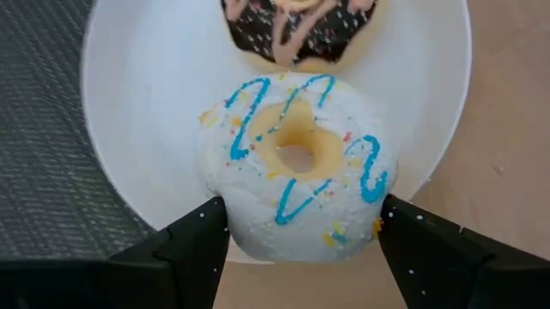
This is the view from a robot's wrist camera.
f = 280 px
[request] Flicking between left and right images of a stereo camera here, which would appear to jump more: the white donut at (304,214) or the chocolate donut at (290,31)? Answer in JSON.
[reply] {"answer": "the white donut"}
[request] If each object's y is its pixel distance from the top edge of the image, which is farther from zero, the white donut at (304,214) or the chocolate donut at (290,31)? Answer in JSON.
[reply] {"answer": "the white donut"}
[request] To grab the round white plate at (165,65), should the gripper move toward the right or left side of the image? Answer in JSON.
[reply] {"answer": "left"}
